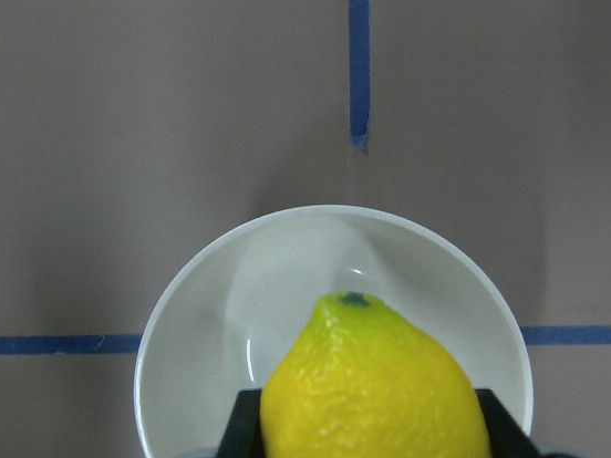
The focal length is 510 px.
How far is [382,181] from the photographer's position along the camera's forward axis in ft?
0.836

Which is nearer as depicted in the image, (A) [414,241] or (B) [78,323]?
(A) [414,241]

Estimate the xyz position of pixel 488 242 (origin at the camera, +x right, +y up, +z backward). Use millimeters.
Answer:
(91, -7, -254)

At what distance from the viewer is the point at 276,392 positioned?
0.138 metres

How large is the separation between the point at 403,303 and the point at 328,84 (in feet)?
0.379

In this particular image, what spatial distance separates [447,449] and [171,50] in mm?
219

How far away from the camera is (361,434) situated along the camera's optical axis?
12.1 cm

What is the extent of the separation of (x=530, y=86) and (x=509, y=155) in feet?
0.112

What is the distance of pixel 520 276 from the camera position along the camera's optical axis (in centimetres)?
25.4

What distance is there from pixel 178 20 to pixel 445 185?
0.154 meters

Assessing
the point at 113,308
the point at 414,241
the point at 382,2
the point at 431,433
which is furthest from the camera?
the point at 113,308

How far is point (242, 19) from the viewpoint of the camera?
252 mm

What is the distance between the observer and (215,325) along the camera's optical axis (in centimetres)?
24.3

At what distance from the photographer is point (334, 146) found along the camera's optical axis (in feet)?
0.837

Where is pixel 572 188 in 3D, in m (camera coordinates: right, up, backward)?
(0.131, 0.020, -0.247)

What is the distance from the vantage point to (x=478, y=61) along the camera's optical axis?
0.245 meters

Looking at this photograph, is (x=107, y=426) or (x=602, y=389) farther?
(x=107, y=426)

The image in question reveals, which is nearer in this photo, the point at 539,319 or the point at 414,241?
the point at 414,241

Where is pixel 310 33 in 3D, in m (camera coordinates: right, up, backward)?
(0.002, 0.095, -0.250)

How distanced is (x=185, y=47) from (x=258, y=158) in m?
0.065

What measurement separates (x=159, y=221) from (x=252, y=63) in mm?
92

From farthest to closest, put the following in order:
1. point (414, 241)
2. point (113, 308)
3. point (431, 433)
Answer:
point (113, 308) → point (414, 241) → point (431, 433)

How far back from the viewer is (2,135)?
0.268 m
